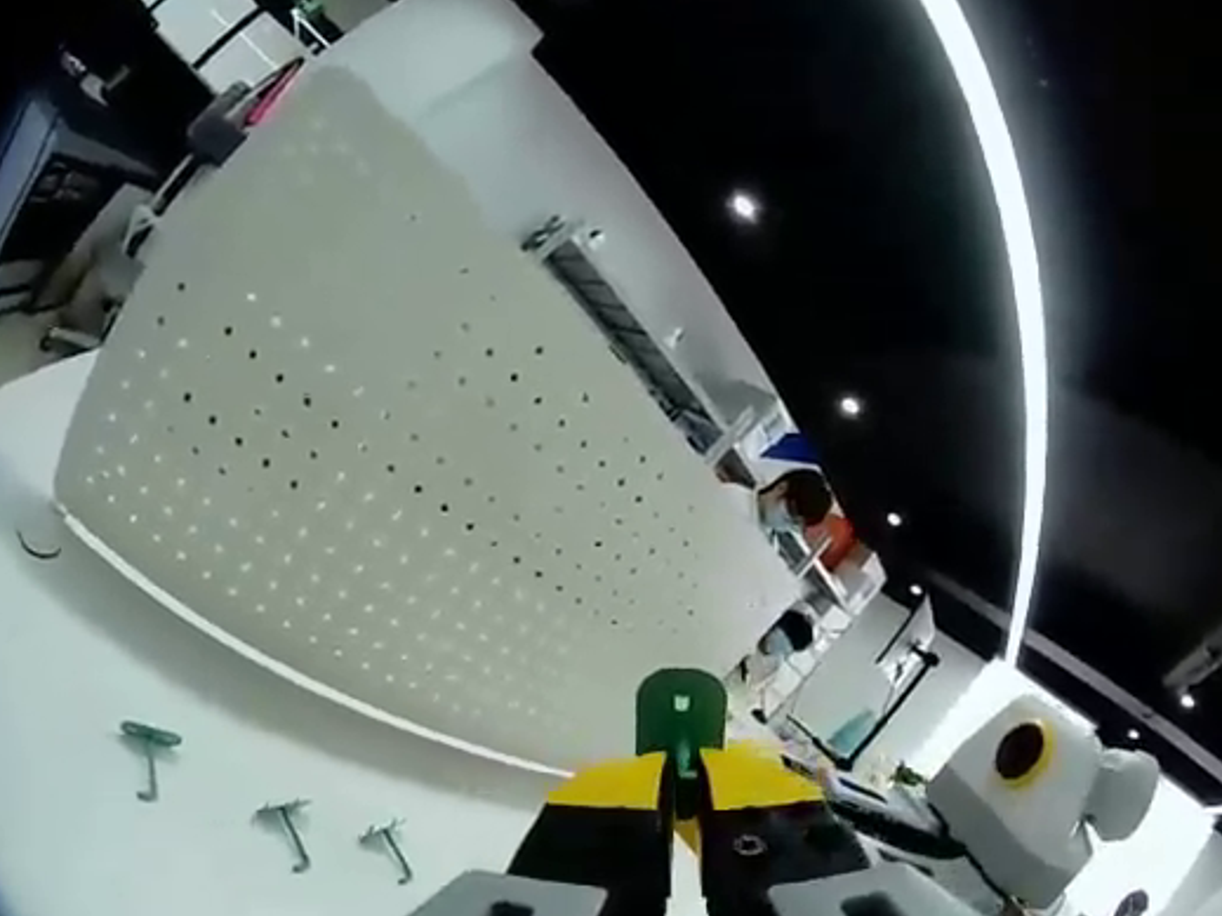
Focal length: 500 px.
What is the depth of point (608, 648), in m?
0.483
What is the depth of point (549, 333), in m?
0.324
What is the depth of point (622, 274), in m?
2.730
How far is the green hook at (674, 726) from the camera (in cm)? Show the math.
True size ≈ 2.3 cm
Opposite edges: (636, 726), (724, 726)
Size in pixels = 724 - 636 = 88 px
Depth = focal length * true size / size in pixels = 500 * 2.3 / 88 = 13.1 cm
